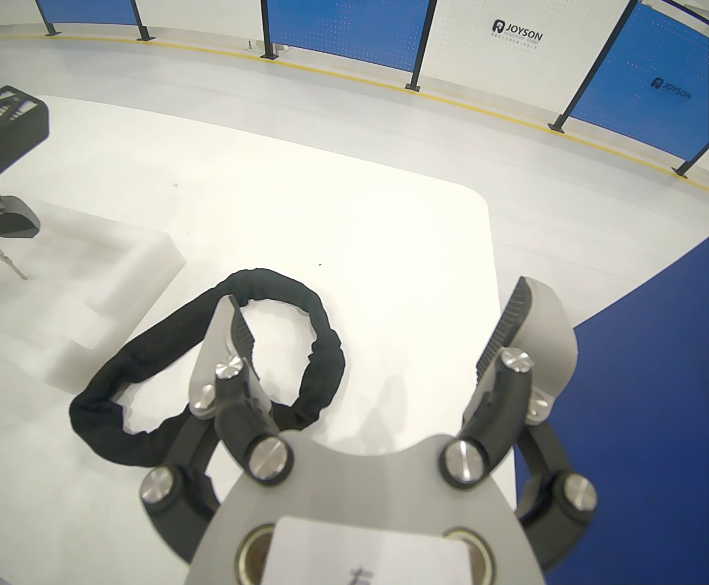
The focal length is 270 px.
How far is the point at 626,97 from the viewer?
2.089 metres

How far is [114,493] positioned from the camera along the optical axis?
6.72 inches

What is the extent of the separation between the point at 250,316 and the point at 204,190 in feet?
0.746

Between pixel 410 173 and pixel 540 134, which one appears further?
pixel 540 134

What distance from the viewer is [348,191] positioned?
421mm

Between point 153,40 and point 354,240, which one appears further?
point 153,40

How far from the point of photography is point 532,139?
87.24 inches

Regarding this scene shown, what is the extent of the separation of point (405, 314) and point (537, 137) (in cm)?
276.8

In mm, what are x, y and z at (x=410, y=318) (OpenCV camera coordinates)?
(57, 46, 305)

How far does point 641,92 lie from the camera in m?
2.026

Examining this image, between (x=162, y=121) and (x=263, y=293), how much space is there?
1.486 ft

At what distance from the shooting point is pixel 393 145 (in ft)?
5.978

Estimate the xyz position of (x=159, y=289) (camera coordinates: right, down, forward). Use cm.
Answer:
(-21.9, 1.2, 27.2)

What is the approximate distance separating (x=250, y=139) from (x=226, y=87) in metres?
2.213

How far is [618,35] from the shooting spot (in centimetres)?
181.7

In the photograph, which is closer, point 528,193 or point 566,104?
point 528,193

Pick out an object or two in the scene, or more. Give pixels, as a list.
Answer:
- chain lock (320, 342)

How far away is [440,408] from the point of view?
0.250 m
